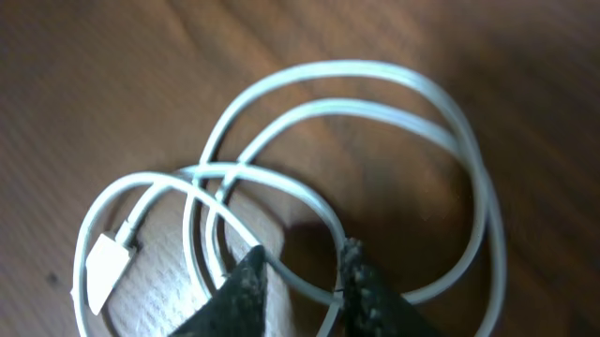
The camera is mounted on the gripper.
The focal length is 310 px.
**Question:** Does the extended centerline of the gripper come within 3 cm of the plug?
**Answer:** No.

